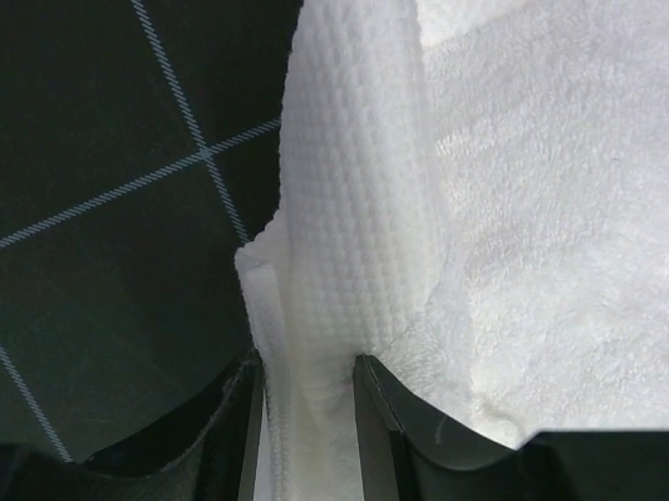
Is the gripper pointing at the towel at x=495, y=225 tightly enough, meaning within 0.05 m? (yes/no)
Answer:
no
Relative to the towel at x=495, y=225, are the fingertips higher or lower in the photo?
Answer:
The fingertips are lower in the photo.
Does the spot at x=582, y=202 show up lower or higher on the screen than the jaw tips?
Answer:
The spot at x=582, y=202 is higher in the picture.
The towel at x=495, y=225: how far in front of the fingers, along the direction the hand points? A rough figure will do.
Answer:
It's 3 cm.
